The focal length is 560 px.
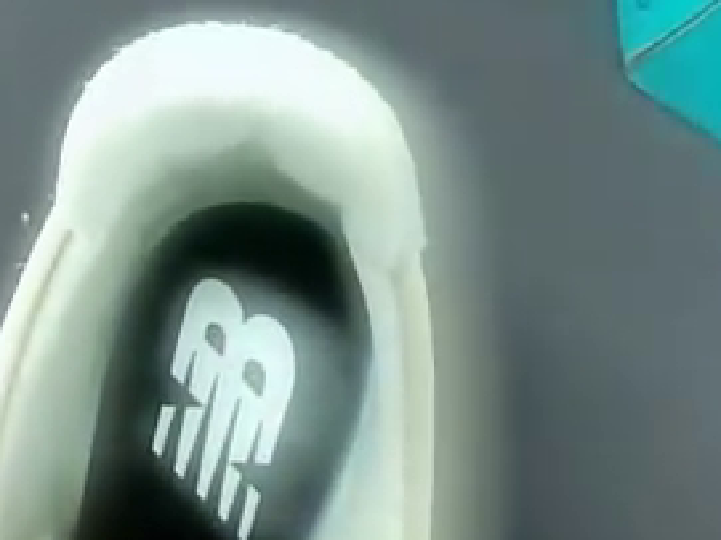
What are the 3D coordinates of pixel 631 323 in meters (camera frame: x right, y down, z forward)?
(0.105, 0.015, 0.196)

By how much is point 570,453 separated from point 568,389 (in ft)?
0.075

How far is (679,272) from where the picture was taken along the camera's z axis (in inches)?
8.04

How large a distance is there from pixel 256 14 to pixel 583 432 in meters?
0.184

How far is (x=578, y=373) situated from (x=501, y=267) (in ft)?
0.156

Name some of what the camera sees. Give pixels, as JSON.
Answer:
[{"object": "black insole", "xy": [224, 384]}]

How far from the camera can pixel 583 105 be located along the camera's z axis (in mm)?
203

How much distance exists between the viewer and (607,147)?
0.665 feet

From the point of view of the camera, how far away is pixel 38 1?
16.7 cm

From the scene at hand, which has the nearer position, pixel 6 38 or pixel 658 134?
pixel 6 38

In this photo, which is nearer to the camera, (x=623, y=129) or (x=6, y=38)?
(x=6, y=38)

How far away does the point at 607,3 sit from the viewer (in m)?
0.214

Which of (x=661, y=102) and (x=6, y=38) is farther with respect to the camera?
(x=661, y=102)

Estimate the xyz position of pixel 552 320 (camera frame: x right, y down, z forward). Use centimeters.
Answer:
(6.8, 1.5, 18.9)

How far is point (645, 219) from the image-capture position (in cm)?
20.3

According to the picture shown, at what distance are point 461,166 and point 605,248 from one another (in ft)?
0.206

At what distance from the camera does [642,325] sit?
0.197 m

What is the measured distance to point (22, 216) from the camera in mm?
158
